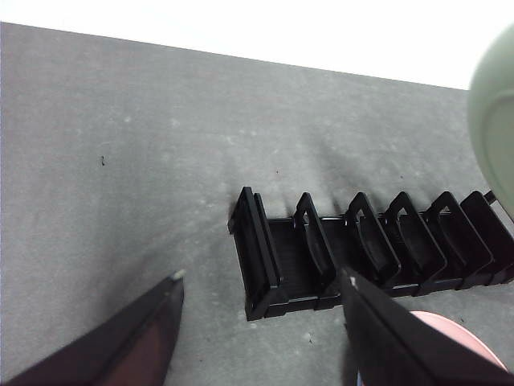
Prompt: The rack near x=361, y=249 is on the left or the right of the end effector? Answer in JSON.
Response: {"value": "right"}

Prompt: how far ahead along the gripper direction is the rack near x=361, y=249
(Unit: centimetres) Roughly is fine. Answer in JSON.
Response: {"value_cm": 31}

